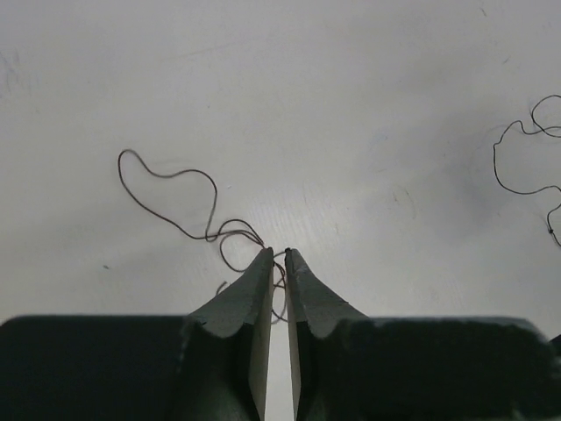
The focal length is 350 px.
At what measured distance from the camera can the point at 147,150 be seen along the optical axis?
0.328 m

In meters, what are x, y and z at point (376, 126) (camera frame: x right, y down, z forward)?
(0.105, -0.100, 0.385)

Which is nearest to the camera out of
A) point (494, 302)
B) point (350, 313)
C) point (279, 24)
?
point (350, 313)

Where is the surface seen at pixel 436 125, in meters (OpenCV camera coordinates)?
(0.180, -0.106, 0.403)

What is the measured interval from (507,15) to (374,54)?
206 millimetres

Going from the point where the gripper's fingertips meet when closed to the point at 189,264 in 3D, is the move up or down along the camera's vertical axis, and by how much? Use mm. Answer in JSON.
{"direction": "down", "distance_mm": 29}

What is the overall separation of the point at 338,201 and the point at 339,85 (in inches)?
5.06

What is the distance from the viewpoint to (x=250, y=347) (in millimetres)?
77

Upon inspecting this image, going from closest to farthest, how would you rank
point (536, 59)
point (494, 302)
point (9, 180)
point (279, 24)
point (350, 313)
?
point (350, 313), point (9, 180), point (279, 24), point (494, 302), point (536, 59)

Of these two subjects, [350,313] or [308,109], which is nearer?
[350,313]

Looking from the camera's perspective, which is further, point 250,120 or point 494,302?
point 494,302

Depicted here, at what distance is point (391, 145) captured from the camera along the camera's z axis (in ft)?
1.271

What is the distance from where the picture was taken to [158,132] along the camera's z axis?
332 mm

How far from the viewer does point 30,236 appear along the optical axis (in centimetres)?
30.0

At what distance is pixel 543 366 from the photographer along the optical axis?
31mm

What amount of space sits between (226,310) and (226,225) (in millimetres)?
262

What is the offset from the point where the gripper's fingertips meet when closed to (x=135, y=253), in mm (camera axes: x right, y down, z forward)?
(-136, 18, 169)

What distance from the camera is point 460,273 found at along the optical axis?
0.397m

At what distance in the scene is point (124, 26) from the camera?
0.332 metres

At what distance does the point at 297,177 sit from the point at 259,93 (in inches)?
3.78

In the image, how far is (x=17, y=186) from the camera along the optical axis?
0.301 m

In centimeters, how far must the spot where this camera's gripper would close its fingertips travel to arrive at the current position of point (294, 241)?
20.5

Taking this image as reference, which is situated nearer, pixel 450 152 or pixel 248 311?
pixel 248 311

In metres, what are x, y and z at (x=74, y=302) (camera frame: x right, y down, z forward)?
(-0.186, 0.077, 0.304)

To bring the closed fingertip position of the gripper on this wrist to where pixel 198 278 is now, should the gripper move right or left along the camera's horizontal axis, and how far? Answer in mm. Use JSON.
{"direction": "left", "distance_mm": 79}

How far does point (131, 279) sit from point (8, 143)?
0.161m

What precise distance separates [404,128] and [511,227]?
0.183 metres
